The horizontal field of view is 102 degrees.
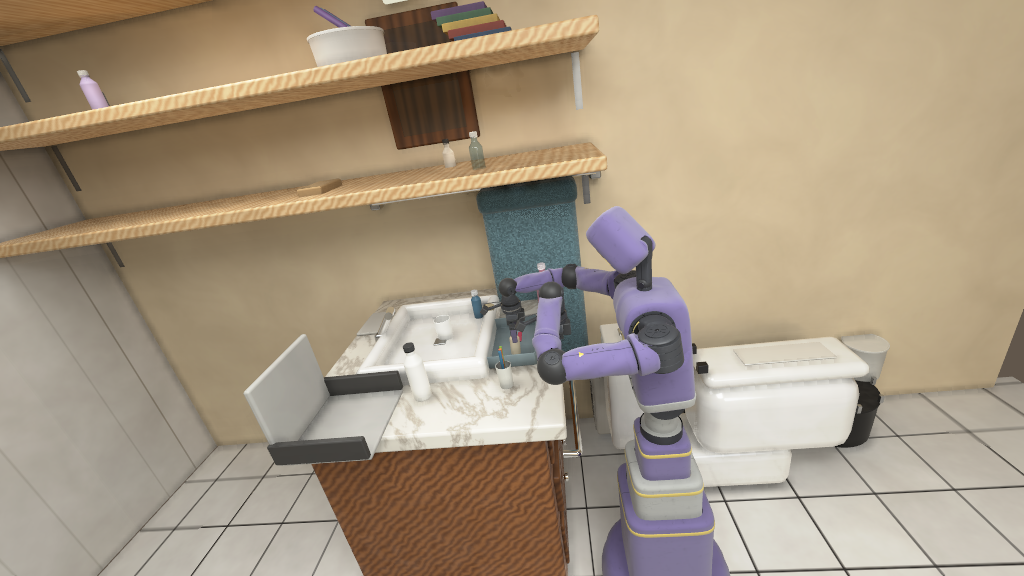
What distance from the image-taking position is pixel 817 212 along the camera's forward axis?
1858 mm

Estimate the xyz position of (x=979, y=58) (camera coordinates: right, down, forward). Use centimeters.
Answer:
(177.2, -87.0, 158.5)

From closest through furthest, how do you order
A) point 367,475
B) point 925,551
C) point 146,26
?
point 367,475 < point 925,551 < point 146,26

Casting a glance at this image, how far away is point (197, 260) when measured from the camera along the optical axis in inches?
84.68

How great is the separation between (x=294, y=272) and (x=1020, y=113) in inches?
126.80

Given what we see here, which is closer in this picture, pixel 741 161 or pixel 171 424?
pixel 741 161

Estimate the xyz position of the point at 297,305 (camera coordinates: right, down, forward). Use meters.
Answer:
(-1.141, 0.093, 2.225)

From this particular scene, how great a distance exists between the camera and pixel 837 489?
5.891 feet

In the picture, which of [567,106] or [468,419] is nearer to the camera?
[468,419]

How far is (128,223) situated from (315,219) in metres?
0.685

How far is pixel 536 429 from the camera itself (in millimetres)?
1180

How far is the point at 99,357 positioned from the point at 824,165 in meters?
3.505

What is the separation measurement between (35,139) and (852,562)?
3.403 metres

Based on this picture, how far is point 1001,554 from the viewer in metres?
1.484

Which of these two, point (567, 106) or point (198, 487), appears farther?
point (198, 487)

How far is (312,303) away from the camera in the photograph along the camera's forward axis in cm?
221.4

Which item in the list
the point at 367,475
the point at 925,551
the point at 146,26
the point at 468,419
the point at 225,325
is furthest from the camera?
the point at 225,325

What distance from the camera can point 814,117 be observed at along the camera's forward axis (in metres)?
1.703

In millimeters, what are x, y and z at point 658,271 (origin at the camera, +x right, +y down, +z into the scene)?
(707, -80, 2019)

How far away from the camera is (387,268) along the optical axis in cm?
210.2

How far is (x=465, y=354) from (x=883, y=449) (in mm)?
1994

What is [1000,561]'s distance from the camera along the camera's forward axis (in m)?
1.466

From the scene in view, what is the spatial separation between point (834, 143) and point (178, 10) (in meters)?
2.735
